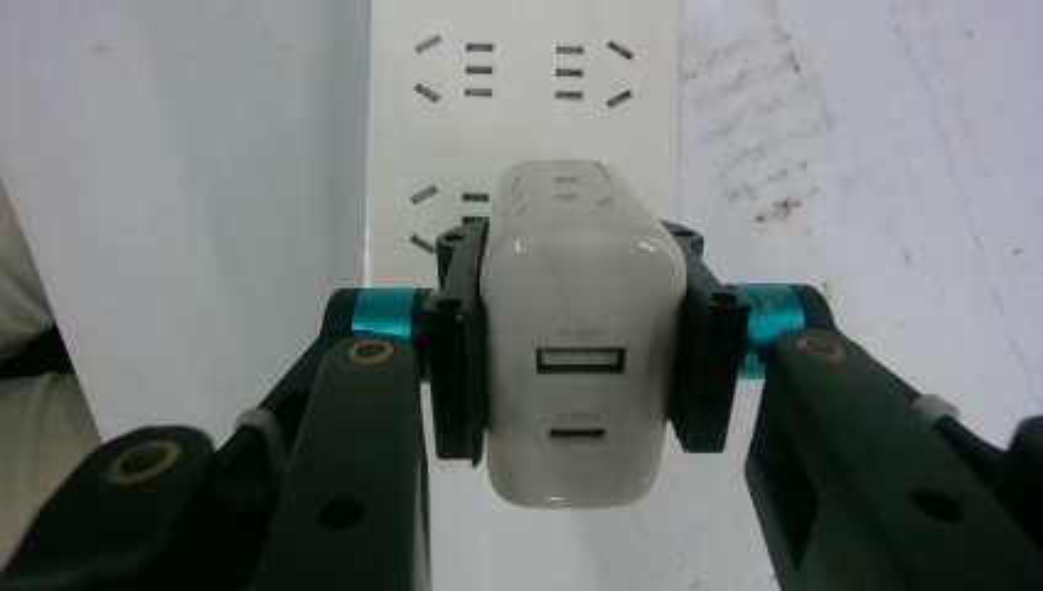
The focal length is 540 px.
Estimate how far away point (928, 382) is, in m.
0.182
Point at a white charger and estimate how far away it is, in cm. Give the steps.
Position in the image: (581, 262)
Edge pixels: (488, 333), (675, 333)
Size in the image = 675 − 488 = 187 px
True size ≈ 3.1 cm
Depth = focal length × true size / size in the image = 540 × 3.1 / 187 = 9.0 cm
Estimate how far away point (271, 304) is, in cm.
17.7
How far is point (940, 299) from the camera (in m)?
0.182
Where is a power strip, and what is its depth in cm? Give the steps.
Position in the image: (515, 80)
Edge pixels: (370, 142), (672, 142)
Size in the image = 672 − 370 = 302 px
True size ≈ 8.4 cm
Depth = focal length × true size / size in the image = 540 × 8.4 / 302 = 15.0 cm
